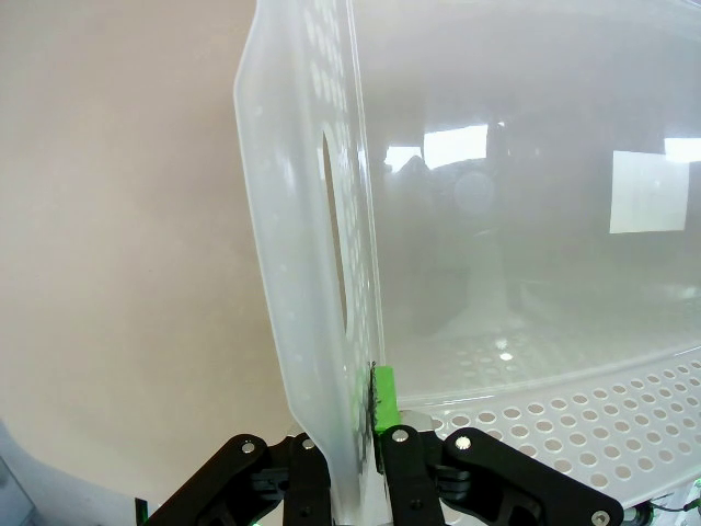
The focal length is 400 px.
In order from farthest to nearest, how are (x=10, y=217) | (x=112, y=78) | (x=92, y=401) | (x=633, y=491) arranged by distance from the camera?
(x=92, y=401), (x=10, y=217), (x=112, y=78), (x=633, y=491)

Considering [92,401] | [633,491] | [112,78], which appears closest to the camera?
[633,491]

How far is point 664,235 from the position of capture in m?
0.153

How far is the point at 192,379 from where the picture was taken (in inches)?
8.60

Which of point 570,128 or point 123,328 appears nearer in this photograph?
point 570,128

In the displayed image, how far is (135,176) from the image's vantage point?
0.581 ft

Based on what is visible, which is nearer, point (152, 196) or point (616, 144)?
point (616, 144)

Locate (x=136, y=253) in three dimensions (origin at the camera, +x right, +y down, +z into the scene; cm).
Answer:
(-11.5, -0.8, 19.3)

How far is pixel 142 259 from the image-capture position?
7.60 inches

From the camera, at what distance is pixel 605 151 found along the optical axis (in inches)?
5.56

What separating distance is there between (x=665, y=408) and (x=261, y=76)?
0.212m

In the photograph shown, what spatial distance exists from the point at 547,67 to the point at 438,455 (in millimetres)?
145

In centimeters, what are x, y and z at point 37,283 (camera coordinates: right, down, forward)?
(-21.4, 1.0, 21.3)

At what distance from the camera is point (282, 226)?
72 millimetres

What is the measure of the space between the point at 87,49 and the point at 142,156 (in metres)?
0.073

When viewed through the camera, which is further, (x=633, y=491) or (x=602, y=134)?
(x=602, y=134)

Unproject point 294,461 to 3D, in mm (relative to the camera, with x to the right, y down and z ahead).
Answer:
(-14, 48, 91)

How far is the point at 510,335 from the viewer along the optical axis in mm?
174

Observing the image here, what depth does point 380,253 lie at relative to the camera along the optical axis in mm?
169

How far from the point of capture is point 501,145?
14.5cm

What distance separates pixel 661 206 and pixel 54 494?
0.644 m

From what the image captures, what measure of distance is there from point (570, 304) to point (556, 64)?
10.7cm

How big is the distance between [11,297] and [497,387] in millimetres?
338
